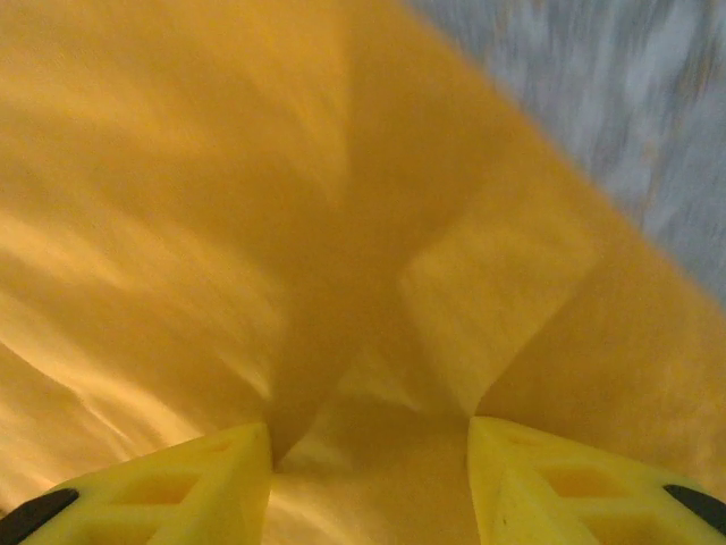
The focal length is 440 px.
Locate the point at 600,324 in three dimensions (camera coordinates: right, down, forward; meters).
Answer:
(0.047, 0.010, 0.088)

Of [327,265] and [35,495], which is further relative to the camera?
[35,495]

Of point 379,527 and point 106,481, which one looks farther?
point 379,527

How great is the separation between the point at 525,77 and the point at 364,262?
47 mm

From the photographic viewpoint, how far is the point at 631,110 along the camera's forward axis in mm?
81

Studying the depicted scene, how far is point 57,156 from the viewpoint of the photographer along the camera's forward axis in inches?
3.97

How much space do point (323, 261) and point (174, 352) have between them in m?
0.043

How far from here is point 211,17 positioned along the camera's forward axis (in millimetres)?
89

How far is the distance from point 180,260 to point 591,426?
0.313ft

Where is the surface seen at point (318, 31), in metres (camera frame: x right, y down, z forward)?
(-0.009, -0.047, 0.086)

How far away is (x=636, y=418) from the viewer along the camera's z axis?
0.090 m

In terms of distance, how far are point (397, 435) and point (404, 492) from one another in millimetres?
15

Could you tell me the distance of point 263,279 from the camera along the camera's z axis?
97mm

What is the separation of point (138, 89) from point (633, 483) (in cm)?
11.6

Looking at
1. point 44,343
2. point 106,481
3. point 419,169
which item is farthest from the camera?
point 44,343

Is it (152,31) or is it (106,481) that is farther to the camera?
(152,31)

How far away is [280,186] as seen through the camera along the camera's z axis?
3.64 inches

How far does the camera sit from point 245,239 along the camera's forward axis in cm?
9.6

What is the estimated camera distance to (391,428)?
3.88 inches

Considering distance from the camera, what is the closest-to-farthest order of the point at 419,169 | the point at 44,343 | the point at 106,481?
1. the point at 106,481
2. the point at 419,169
3. the point at 44,343

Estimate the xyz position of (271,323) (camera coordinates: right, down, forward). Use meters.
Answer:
(-0.021, 0.011, 0.098)

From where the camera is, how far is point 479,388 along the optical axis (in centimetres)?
9.4

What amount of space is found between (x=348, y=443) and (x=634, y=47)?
0.320 feet
